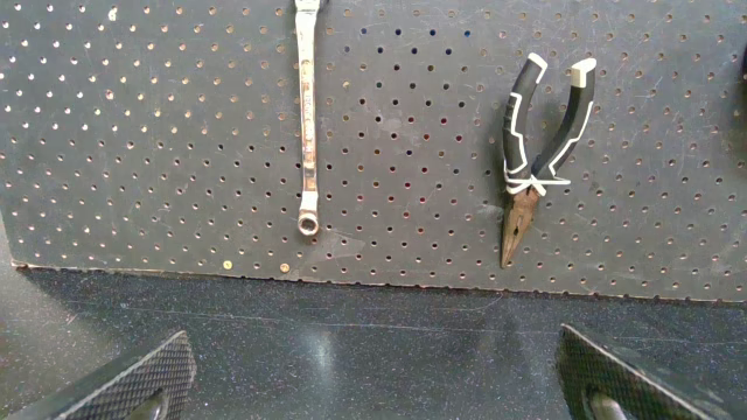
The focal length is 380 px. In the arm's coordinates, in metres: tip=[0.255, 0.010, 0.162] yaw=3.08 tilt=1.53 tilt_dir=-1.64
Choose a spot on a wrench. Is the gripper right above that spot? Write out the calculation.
Wrench: pixel (306, 117)
Going straight down, the gripper lands: below the image
Error right in the image ~ -0.061 m
Error up in the image ~ 0.224 m
Image right, in the arm's axes = (cos(yaw), sin(yaw)) = (cos(3.08), sin(3.08)) = (-0.998, 0.062)
Image up, in the arm's axes = (-sin(yaw), cos(yaw)) = (-0.062, -0.998)
Move = error right * image right + error up * image up = -0.061 * (-0.998, 0.062) + 0.224 * (-0.062, -0.998) = (0.047, -0.227) m
Goal = tip + move = (0.255, 0.010) + (0.047, -0.227) = (0.302, -0.217) m
Distance to move = sqrt(0.047**2 + (-0.227)**2) = 0.232 m
Lined up (within 0.02 m)? 0.232 >= 0.02, so no
